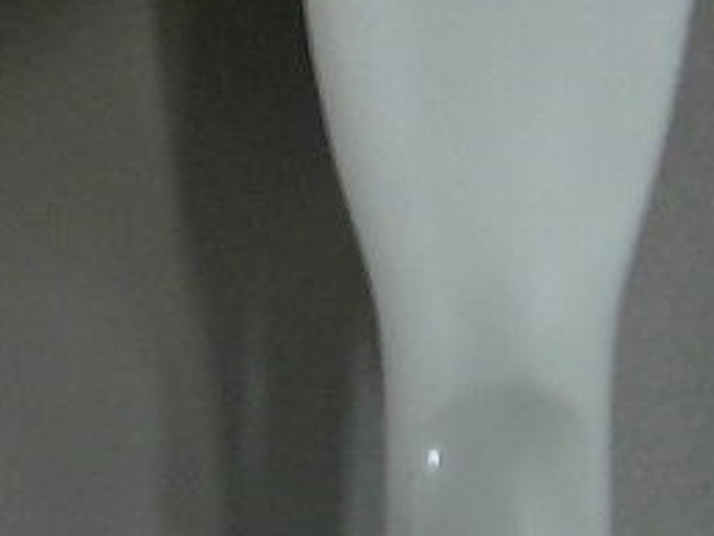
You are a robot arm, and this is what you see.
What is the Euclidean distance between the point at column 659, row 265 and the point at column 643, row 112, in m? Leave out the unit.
0.063
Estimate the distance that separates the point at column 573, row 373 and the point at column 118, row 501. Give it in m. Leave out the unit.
0.090
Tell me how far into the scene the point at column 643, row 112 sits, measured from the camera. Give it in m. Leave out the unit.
0.127
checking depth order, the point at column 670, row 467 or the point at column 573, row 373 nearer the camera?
point at column 573, row 373
